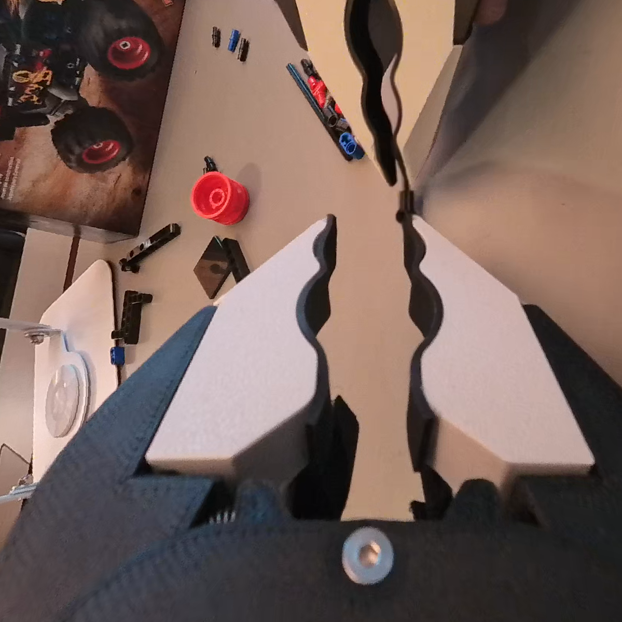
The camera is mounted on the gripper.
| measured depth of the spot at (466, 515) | 57 millimeters. |
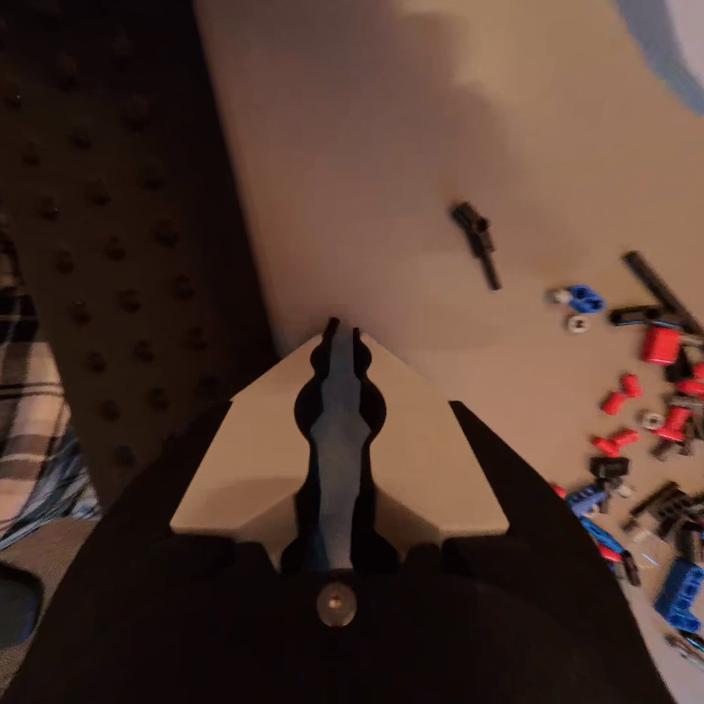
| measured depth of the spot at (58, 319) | 141 millimeters. |
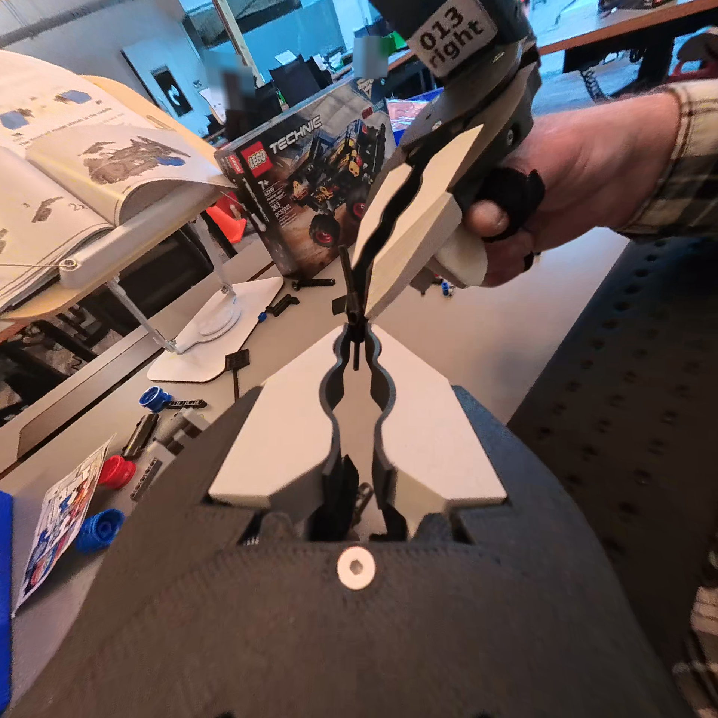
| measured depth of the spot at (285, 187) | 407 millimeters. |
